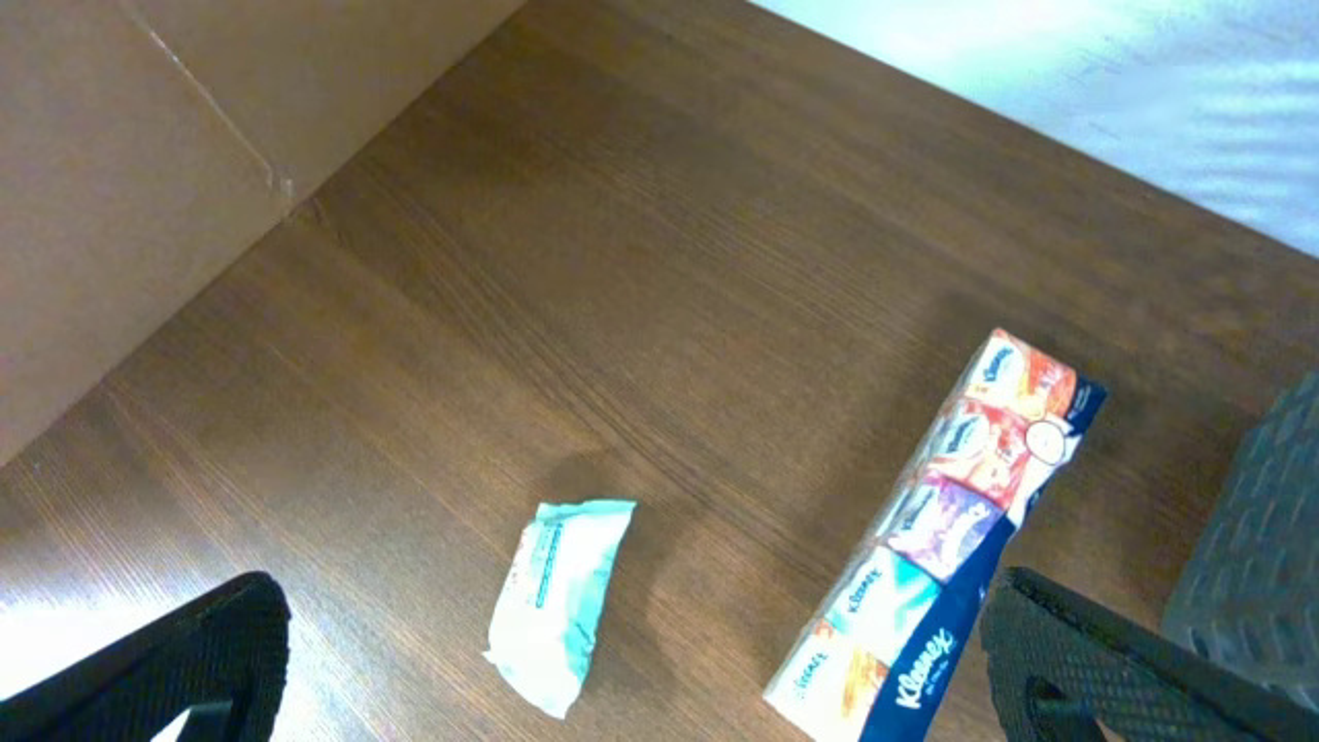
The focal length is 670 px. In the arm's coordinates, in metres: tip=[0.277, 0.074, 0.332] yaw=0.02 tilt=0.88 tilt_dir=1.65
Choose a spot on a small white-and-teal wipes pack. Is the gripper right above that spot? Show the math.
Small white-and-teal wipes pack: at (551, 598)
Going straight down, the gripper lands at: (693, 661)
Error right in the picture ~ -0.081 m
Error up in the picture ~ 0.032 m
Picture right, in the arm's axes = (cos(yaw), sin(yaw)) = (cos(0.02), sin(0.02)) = (1.000, 0.020)
Picture up, in the arm's axes = (-sin(yaw), cos(yaw)) = (-0.020, 1.000)
Move = error right * picture right + error up * picture up = -0.081 * (1.000, 0.020) + 0.032 * (-0.020, 1.000) = (-0.082, 0.030) m
Target = tip + move = (0.277, 0.074) + (-0.082, 0.030) = (0.195, 0.104) m
Length of the move = sqrt((-0.082)**2 + 0.030**2) = 0.087 m
Lined up (within 0.02 m)? 0.087 >= 0.02, so no
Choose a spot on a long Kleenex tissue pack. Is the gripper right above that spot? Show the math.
Long Kleenex tissue pack: at (858, 687)
Going straight down, the gripper lands at: (693, 661)
Error right in the picture ~ 0.087 m
Error up in the picture ~ -0.014 m
Picture right, in the arm's axes = (cos(yaw), sin(yaw)) = (cos(0.02), sin(0.02)) = (1.000, 0.020)
Picture up, in the arm's axes = (-sin(yaw), cos(yaw)) = (-0.020, 1.000)
Move = error right * picture right + error up * picture up = 0.087 * (1.000, 0.020) + (-0.014) * (-0.020, 1.000) = (0.087, -0.012) m
Target = tip + move = (0.277, 0.074) + (0.087, -0.012) = (0.364, 0.062) m
Length of the move = sqrt(0.087**2 + (-0.012)**2) = 0.088 m
Lined up (within 0.02 m)? 0.088 >= 0.02, so no
